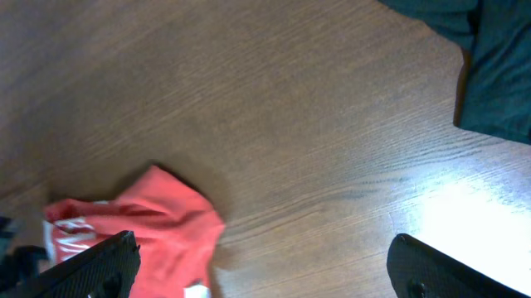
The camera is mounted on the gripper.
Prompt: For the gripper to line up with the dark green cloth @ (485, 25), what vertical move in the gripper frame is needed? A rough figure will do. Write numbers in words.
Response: Seventy-two millimetres up.

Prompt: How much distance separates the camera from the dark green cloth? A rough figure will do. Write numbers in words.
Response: Two hundred forty-two millimetres.

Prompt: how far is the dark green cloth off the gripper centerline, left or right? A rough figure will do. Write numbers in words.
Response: Two hundred one millimetres to the right.

